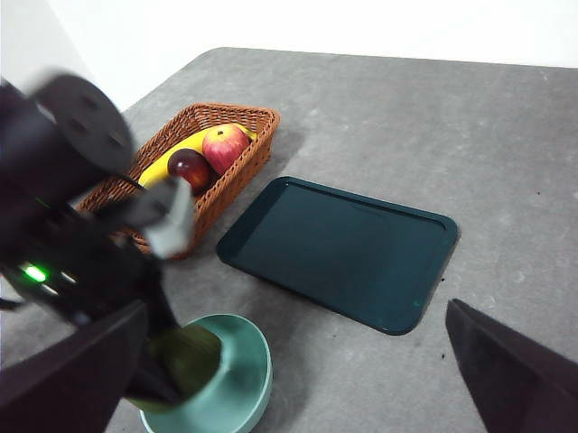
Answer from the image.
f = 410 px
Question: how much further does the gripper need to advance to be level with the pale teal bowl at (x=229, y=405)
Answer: 7.4 inches

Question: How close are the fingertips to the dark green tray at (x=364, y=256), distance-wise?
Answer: 14.2 inches

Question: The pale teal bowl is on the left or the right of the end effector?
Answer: left

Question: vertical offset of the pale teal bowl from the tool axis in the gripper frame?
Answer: down 9.1 inches

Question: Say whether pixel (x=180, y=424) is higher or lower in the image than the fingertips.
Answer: lower

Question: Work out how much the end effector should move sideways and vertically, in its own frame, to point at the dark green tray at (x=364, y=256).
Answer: right 3.1 inches, down 5.7 inches

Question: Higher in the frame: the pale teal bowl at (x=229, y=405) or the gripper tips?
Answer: the gripper tips

